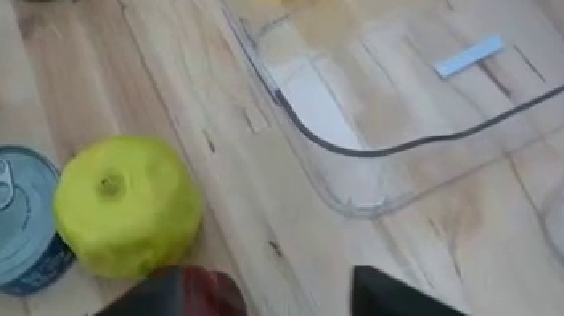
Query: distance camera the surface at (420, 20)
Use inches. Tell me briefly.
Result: It's 13.3 inches away.
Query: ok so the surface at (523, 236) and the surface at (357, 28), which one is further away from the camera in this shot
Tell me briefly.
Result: The surface at (357, 28).
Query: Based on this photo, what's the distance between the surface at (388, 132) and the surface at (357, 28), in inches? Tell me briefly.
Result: approx 2.9 inches
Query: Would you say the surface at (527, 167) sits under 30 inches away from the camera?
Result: yes
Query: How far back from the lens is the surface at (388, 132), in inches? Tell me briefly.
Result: It's roughly 12.2 inches from the lens.
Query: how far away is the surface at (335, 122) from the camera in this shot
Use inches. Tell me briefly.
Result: The camera is 12.5 inches from the surface at (335, 122).
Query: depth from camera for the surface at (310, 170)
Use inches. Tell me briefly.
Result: Estimated at 12.0 inches.
